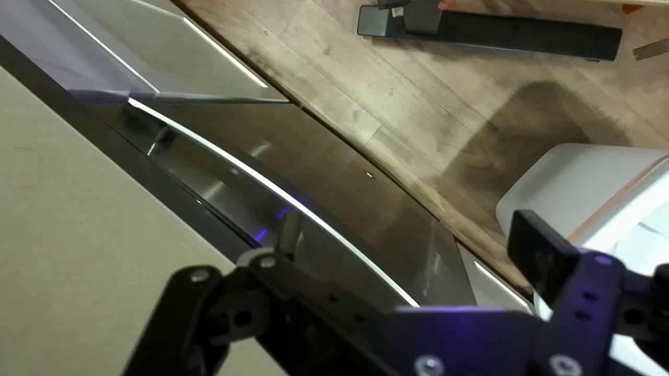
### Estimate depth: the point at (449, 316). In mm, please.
around 96 millimetres

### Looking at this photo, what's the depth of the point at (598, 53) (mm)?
around 1017 millimetres

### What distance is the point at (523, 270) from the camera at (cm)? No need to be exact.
around 15 centimetres

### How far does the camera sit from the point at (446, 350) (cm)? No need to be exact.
around 8 centimetres

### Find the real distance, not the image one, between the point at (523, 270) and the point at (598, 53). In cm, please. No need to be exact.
around 114 centimetres

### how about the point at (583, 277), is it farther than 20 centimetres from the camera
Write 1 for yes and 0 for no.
0

